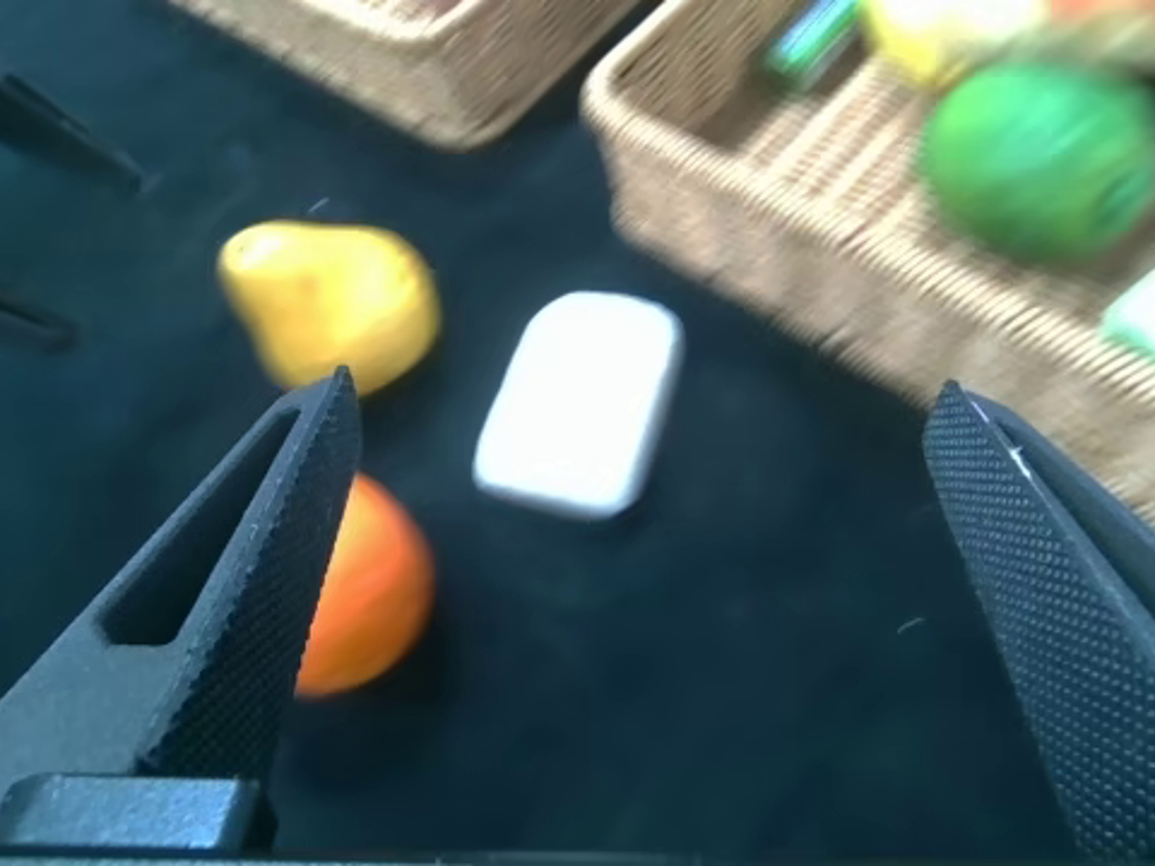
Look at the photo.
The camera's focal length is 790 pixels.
The white soap bar, when compared with the yellow pear in the photo, sits on the right.
Looking at the image, the white soap bar is positioned relative to the yellow pear in this vertical direction: down.
